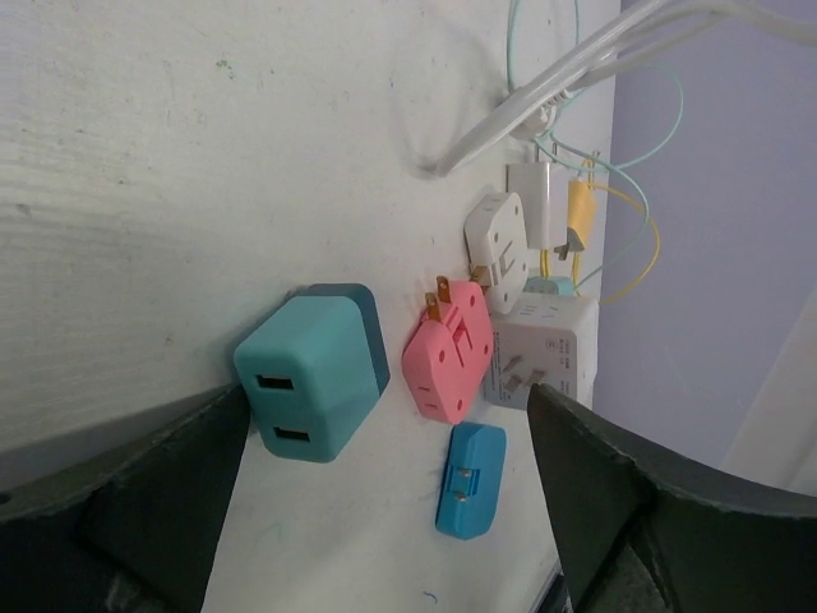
If the pink adapter is tapped gently on its left side as the camera sees it, so it shifts a bit, are the teal charger plug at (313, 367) and the pink adapter closer together or further apart afterwards?
1. further apart 2. closer together
1. further apart
In a horizontally flipped copy of this image, which side of the teal charger plug would the pink adapter be on, left or right?
1. right 2. left
2. left
A robot must reject the incorrect claim about distance to the camera. Which does it reject: the teal charger plug is nearer or the pink adapter is nearer?
1. the pink adapter is nearer 2. the teal charger plug is nearer
1. the pink adapter is nearer
